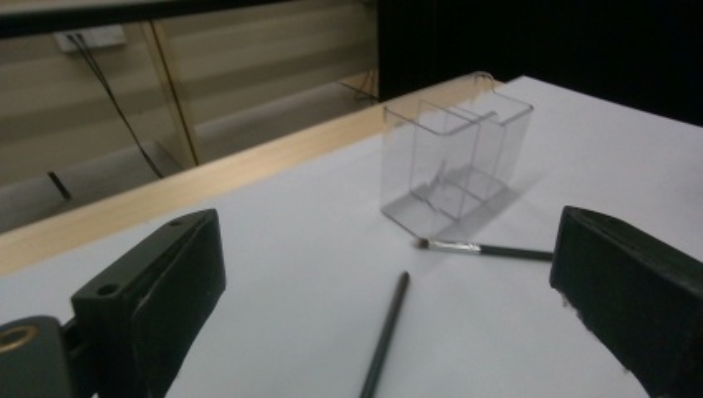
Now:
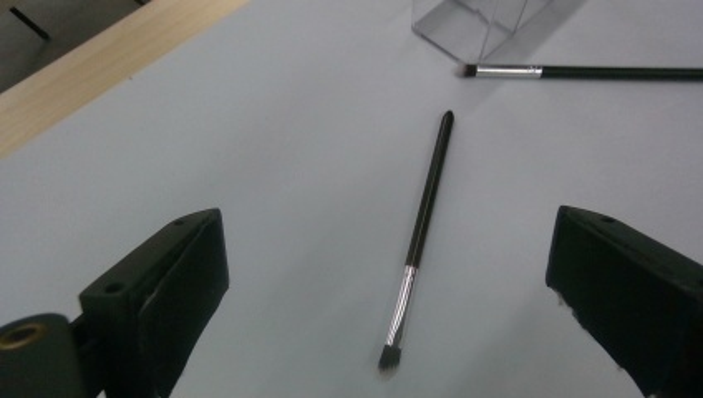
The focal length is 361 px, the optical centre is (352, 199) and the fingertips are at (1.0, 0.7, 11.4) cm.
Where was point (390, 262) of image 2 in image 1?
[349, 382]
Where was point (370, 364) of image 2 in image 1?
out of view
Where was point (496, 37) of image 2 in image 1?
[444, 222]
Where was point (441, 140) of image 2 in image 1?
[398, 293]
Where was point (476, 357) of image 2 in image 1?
out of view
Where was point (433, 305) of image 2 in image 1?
out of view
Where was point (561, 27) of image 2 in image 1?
[494, 220]
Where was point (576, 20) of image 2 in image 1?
[504, 216]
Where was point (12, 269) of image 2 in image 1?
out of view
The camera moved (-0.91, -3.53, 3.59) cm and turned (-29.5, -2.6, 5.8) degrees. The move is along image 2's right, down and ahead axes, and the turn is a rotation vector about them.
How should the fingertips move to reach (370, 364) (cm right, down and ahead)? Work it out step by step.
Same point in image 1: out of view, so can't triangulate
Depth ≈ 17.6 cm
Right of the camera = (x - centre x) * depth / focal length = (370 - 352) * 17.6 / 361 = 0.9 cm
Down from the camera = (y - centre y) * depth / focal length = (364 - 199) * 17.6 / 361 = 8.0 cm
From the fingertips = (right, down, depth) - fingertips = (0.9, 8.0, 17.6) - (1.0, 0.7, 11.4) = (-0.1, 7.3, 6.2) cm
Between the fingers? no
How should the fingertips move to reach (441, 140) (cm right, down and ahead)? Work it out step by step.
Same point in image 1: (398, 293)
Lens distortion: small
With the camera's turn undone = (398, 293) rotated by (29.5, 2.6, -5.8) degrees = (415, 97)
Shift in y = 97 - 140 = -43 px
Pixels from centre = 97 - 199 = -102 px
Depth = (focal length * move down - pixels from centre * move ahead) / shift = (361 * (-3.53) - (-102) * 3.59) / (-43) = (-1274.33 - (-366.18)) / (-43) = -908.15 / (-43) = 21.1 cm
Right of the camera = (x - centre x) * depth / focal length = (441 - 352) * 21.1 / 361 = 5.2 cm
Down from the camera = (y - centre y) * depth / focal length = (140 - 199) * 21.1 / 361 = -3.4 cm
From the fingertips = (right, down, depth) - fingertips = (5.2, -3.4, 21.1) - (1.0, 0.7, 11.4) = (4.2, -4.1, 9.7) cm
Between the fingers? no
